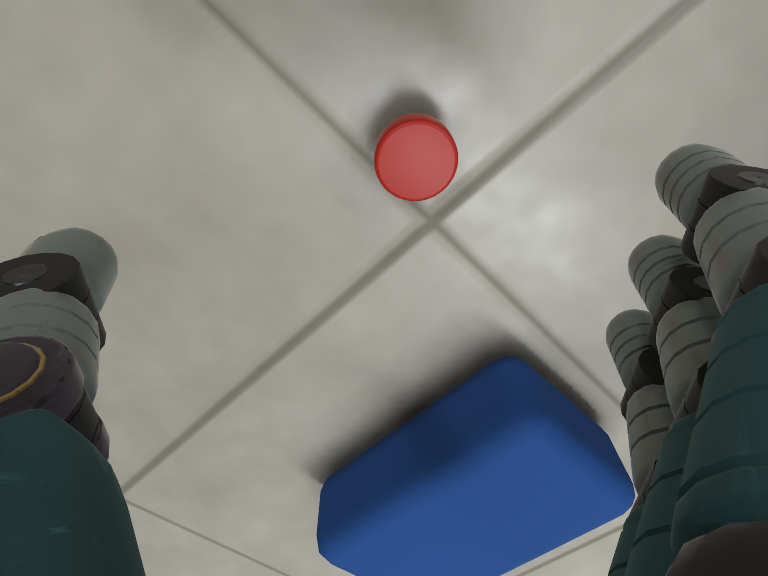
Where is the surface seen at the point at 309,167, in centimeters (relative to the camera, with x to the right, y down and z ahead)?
(-6.8, -10.9, 45.1)

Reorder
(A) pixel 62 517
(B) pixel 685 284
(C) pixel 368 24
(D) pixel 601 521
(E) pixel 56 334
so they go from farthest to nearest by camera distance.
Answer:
1. (D) pixel 601 521
2. (C) pixel 368 24
3. (B) pixel 685 284
4. (E) pixel 56 334
5. (A) pixel 62 517

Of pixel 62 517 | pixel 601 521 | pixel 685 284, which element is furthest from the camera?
pixel 601 521

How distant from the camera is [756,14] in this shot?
15.46 inches

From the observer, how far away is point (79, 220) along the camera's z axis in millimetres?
474

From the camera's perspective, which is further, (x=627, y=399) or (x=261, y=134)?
(x=261, y=134)

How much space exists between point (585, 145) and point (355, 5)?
9.08 inches

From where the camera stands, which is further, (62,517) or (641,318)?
(641,318)

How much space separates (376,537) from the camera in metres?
0.564

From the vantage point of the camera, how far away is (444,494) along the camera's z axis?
0.525 m

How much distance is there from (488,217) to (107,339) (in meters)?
0.433

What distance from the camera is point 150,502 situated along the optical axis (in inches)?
28.08

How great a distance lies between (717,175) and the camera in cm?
14.8

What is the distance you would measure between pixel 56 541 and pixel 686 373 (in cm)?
15.2

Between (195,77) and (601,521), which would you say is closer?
(195,77)

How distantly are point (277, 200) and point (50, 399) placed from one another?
1.211ft

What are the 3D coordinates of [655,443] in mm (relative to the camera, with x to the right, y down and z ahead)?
(87, 50, 160)

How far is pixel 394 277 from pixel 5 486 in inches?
17.12

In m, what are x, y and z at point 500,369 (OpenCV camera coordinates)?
(0.127, 0.089, 0.542)

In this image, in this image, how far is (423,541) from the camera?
1.870 ft

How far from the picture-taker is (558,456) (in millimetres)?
498

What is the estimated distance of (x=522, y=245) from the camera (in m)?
0.500

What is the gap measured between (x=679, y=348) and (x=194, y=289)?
469mm
